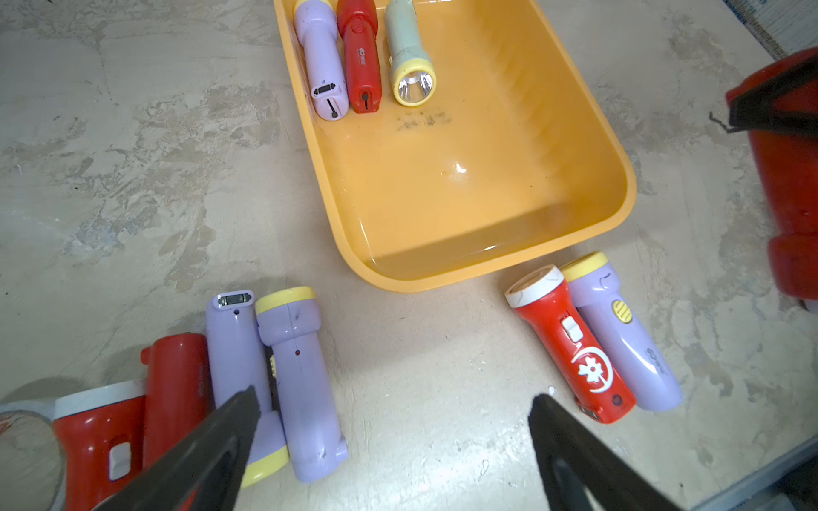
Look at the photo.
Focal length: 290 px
Determine whether the lilac flashlight @ (626,341) is within 440 mm of the end-effector fingertips.
yes
What side-to-side motion aligns the claw with the tray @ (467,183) in millimetres?
right 71 mm
Estimate the left/right move needed to align the gripper with the red flashlight @ (367,66). [millimetres]
left 30 mm
To aim the TCP right at the red flashlight @ (367,66), is that up or down in the image?
up
Along the approach direction, how far must the gripper still advance to reach the tray in millimetres?
230 mm
i need the depth for the red flashlight @ (367,66)
[millimetres]
286 mm
Robot, how far up or down in your own frame do you need to shift to line up with the tray in millimetres?
up 11 mm
